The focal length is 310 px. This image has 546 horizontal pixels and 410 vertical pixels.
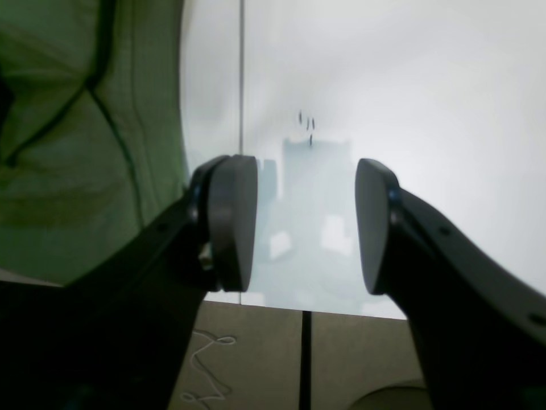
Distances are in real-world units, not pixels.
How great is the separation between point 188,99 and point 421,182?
0.422 feet

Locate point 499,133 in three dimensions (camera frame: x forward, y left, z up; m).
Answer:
(0.149, -0.116, 0.037)

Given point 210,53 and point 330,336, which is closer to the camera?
point 210,53

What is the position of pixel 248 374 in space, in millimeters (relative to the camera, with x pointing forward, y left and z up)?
(1147, 85, -619)

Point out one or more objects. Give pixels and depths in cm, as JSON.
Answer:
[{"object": "t-shirt", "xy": [50, 171], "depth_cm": 18.4}]

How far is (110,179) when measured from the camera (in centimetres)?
18.2

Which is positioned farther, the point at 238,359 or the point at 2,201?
the point at 238,359

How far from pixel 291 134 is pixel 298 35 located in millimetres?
45

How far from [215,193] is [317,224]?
0.101m

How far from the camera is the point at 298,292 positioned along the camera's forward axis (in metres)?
0.200

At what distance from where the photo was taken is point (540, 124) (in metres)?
0.145

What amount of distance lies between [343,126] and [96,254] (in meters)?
0.168

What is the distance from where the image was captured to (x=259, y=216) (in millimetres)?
181

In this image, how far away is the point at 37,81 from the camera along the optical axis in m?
0.165

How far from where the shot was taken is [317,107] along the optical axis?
0.154m

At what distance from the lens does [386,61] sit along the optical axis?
0.142m

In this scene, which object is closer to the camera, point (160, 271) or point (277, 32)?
point (160, 271)

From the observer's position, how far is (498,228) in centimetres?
16.8
